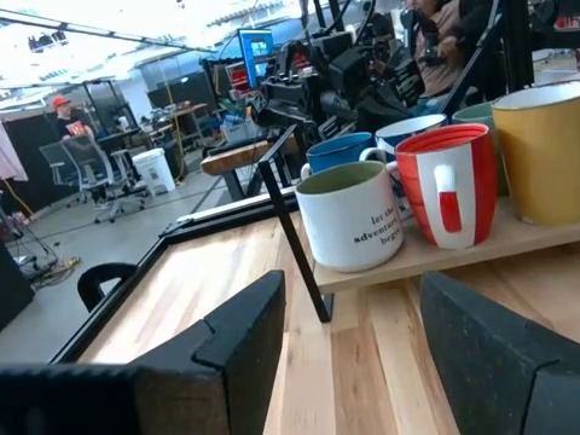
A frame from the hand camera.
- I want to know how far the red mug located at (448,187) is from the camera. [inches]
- 12.3 in
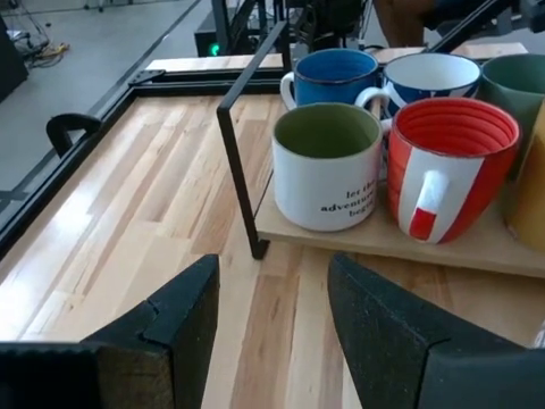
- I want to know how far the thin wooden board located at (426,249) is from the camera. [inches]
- 13.3 in
